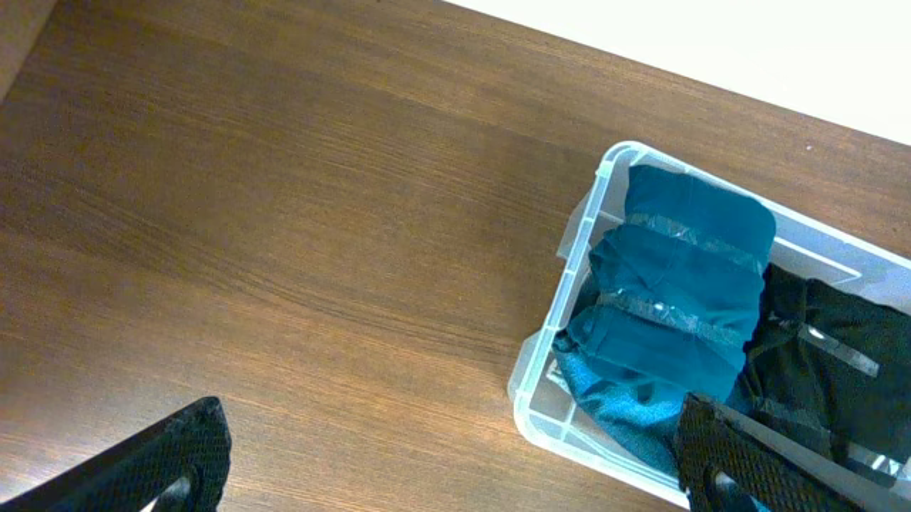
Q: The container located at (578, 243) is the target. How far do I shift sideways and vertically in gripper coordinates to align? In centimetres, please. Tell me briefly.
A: Move 10.5 cm to the right and 9.5 cm down.
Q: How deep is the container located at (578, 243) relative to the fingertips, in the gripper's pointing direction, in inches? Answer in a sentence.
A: Projected onto the approach axis, the distance from the fingertips to the container located at (578, 243) comes to 11.7 in.
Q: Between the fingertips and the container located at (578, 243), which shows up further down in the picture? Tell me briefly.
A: The fingertips are further down in the picture.
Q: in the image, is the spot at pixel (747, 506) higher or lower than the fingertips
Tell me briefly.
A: The spot at pixel (747, 506) is lower in the image.
